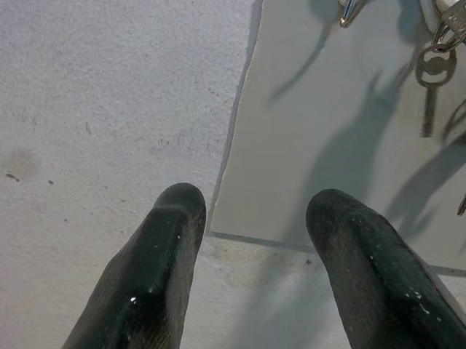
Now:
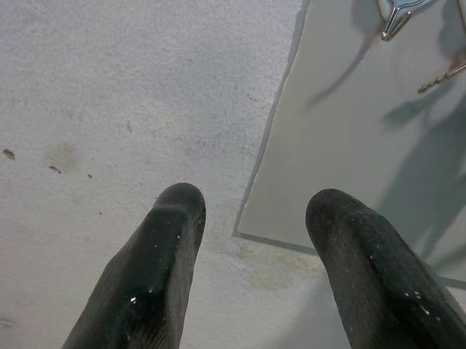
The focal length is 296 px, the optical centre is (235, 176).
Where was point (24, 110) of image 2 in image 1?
out of view
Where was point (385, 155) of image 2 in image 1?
[353, 144]
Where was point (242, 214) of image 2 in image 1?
[214, 212]
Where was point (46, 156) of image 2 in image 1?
[1, 164]
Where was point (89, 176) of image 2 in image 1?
[50, 182]
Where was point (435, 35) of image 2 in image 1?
[393, 21]
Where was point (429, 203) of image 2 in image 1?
[400, 190]
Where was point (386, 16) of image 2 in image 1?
[343, 2]
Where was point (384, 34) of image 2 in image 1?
[343, 20]
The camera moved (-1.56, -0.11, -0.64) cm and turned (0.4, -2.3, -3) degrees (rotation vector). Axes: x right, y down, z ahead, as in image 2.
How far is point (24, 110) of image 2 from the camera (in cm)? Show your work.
In image 1: out of view, so can't triangulate
Depth ≈ 21.8 cm
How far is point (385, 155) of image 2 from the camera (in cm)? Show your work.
In image 1: (353, 144)
Lens distortion: small
Without the rotation = (353, 144) rotated by (-0.4, 2.3, 3) degrees = (368, 152)
Parallax in x = 368 - 385 = -17 px
Pixels from centre = 368 - 235 = 133 px
Depth = (focal length × move right - pixels from centre × move ahead) / parallax = (296 × (-1.56) - 133 × (-0.64)) / (-17) = (-461.76 - (-85.12)) / (-17) = -376.64 / (-17) = 22.2 cm
